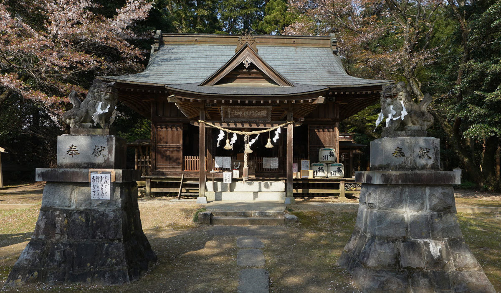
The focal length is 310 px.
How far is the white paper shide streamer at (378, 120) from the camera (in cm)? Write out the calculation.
Edge pixels: (382, 112), (374, 131)
Actual size ≈ 36.2 cm
Apparent size = sqrt((382 - 374)^2 + (131 - 112)^2) = 21 px
Depth = focal length * actual size / apparent size = 310 * 36.2 / 21 = 534.4 cm
